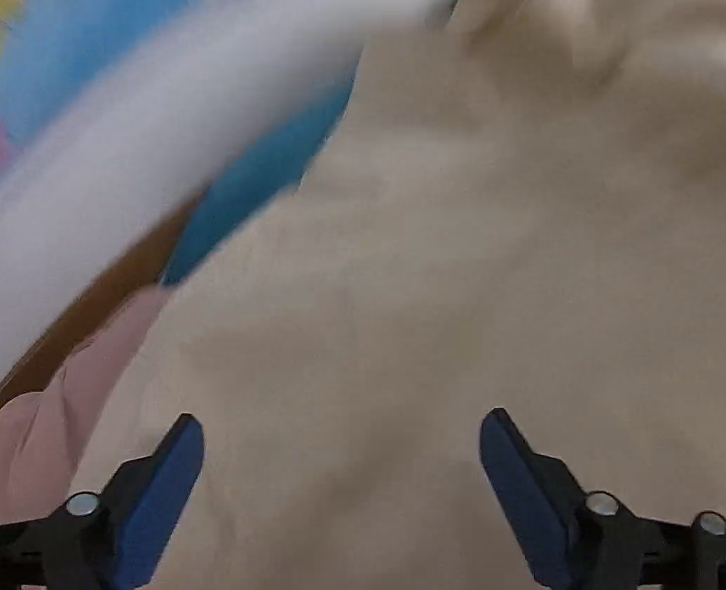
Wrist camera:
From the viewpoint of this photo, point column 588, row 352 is 14.0 cm away.
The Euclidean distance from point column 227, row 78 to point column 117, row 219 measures 13.5 cm.
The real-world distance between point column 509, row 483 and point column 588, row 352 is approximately 7.4 cm.
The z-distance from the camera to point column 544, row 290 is 16.0 cm.
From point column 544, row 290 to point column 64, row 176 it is 30.1 cm.
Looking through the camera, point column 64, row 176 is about 24.0 cm away.
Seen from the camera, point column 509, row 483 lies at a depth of 8.9 cm.
